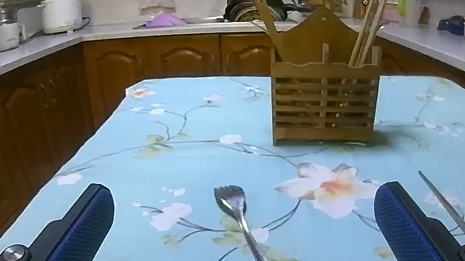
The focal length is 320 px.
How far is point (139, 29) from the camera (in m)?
1.427
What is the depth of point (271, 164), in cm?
38.3
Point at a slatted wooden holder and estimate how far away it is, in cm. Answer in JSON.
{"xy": [321, 98], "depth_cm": 40.8}
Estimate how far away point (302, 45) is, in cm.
45.1
